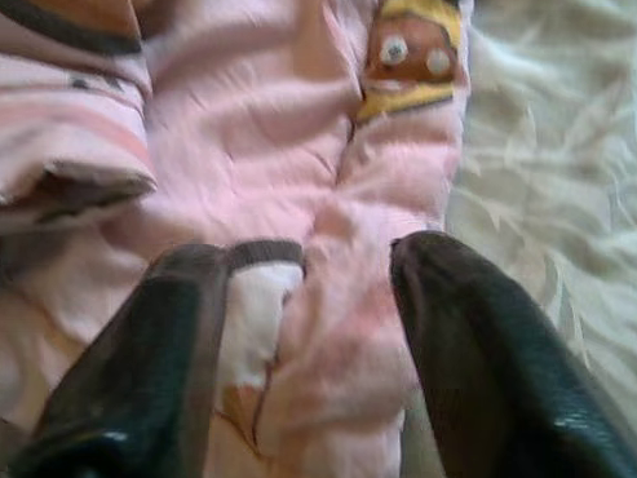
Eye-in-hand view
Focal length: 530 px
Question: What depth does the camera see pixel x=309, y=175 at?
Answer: It's roughly 21.3cm from the lens.

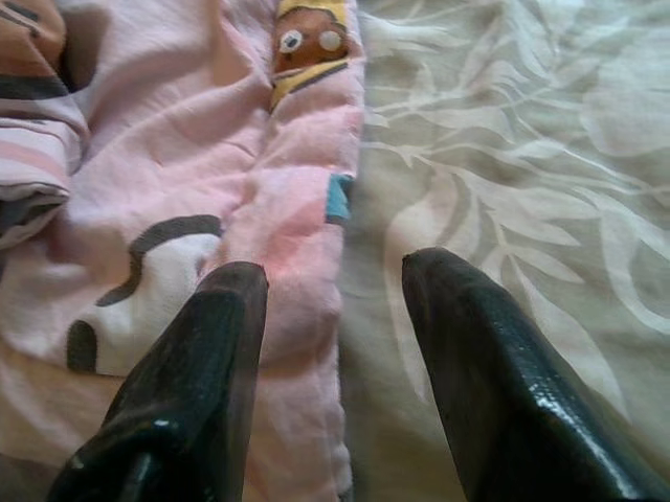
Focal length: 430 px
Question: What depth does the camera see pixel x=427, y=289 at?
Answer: It's roughly 9.3cm from the lens.

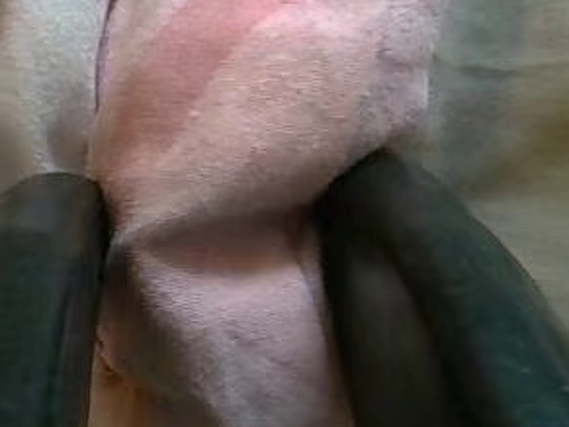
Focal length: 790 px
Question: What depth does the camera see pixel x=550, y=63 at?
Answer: It's roughly 10.6cm from the lens.

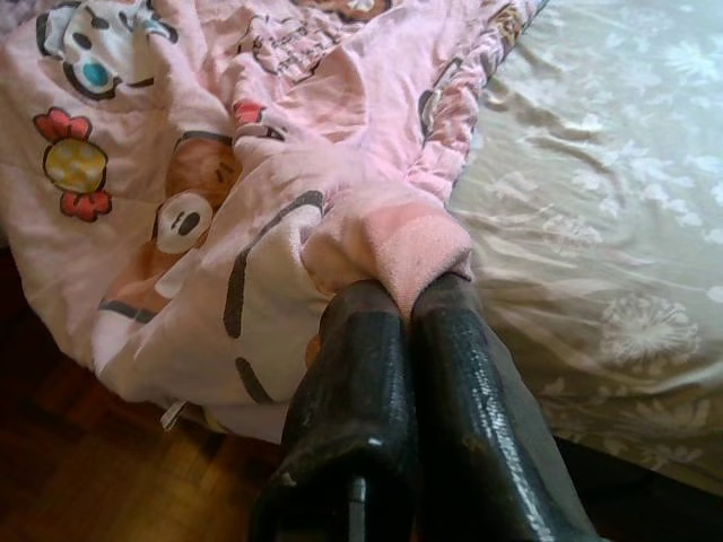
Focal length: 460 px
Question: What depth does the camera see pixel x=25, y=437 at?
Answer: It's roughly 85.2cm from the lens.

